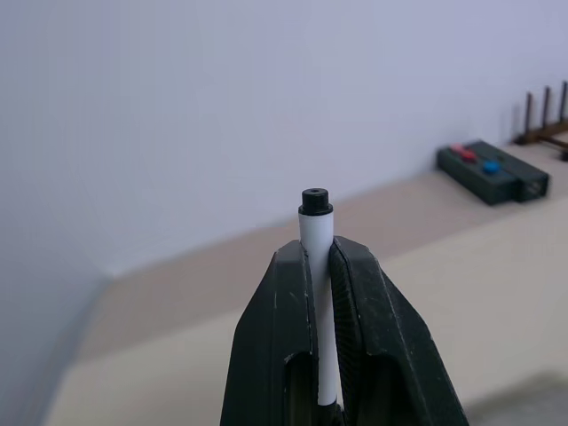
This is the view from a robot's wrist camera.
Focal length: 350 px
Query: The spot at x=303, y=244 or the spot at x=482, y=185: which one is nearer the camera?
1) the spot at x=303, y=244 2) the spot at x=482, y=185
Result: 1
Query: distance camera the white marker seen at x=315, y=235
1) 92mm 2) 199mm
Result: 1
Query: Camera distance of the spot at x=423, y=350?
1) 124mm 2) 31mm 3) 62mm 4) 248mm
Result: 3
Query: In this picture, how far from the camera is the spot at x=491, y=121?
1) 1166mm 2) 624mm
Result: 2
Query: Which is nearer in depth, the spot at x=317, y=377 or the spot at x=478, y=198?
1) the spot at x=317, y=377 2) the spot at x=478, y=198
Result: 1
